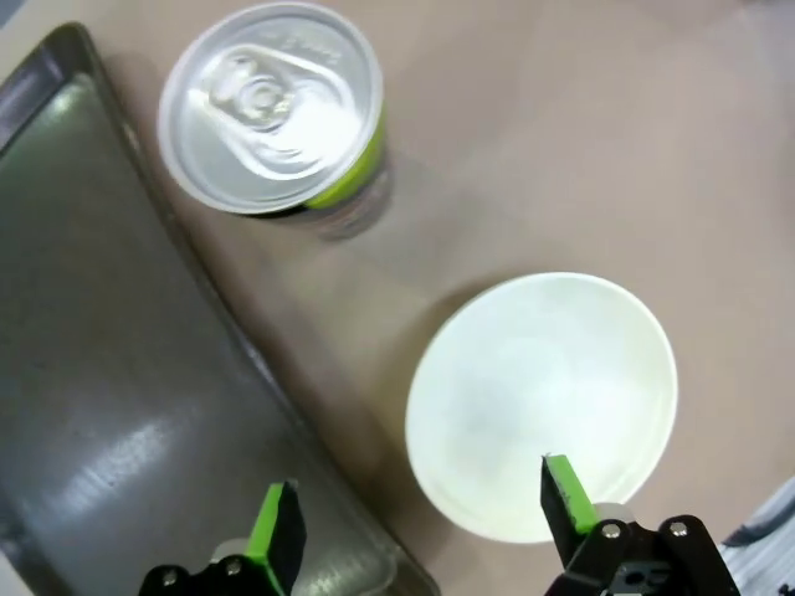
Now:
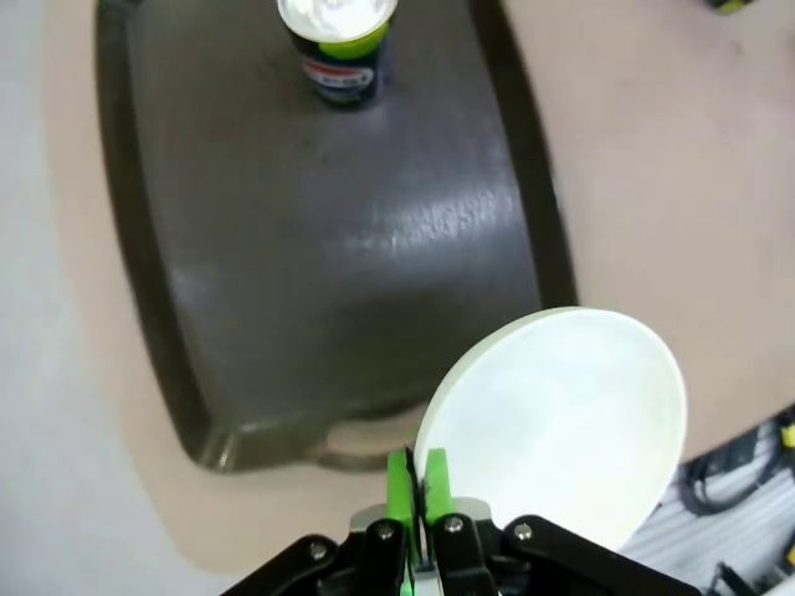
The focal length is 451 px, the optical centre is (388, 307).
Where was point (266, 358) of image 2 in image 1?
out of view
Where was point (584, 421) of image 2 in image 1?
out of view
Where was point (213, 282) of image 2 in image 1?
[39, 552]
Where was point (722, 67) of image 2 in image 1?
out of view
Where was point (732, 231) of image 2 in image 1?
[686, 244]
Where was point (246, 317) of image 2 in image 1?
[76, 579]
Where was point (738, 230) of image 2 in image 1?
[697, 236]
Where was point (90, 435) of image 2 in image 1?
out of view
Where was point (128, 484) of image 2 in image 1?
out of view
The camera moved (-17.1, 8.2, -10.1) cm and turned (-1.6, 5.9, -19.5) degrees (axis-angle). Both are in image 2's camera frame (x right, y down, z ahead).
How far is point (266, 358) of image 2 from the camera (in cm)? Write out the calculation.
Match in image 1: out of view, so can't triangulate
Depth by eye ≈ 28.5 cm
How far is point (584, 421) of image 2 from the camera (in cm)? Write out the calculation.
Match in image 1: out of view, so can't triangulate
Depth by eye ≈ 15.1 cm
